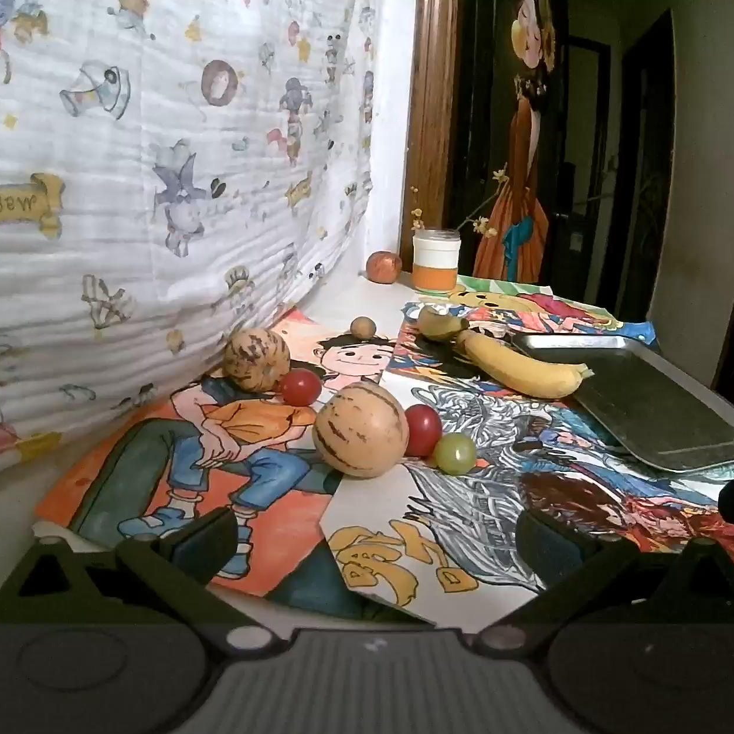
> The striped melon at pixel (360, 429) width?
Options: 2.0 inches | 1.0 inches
2.0 inches
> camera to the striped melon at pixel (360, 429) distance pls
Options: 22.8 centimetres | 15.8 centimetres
22.8 centimetres
